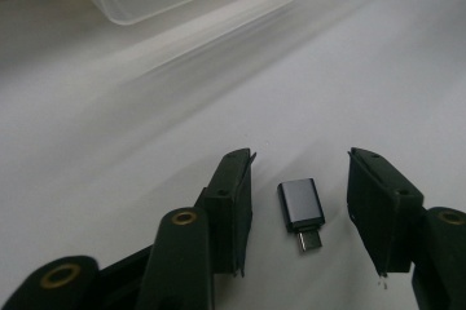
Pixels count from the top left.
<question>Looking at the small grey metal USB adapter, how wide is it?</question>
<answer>around 15 mm</answer>
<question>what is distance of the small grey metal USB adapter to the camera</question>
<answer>around 108 mm</answer>
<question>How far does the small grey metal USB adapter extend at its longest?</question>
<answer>around 26 mm</answer>
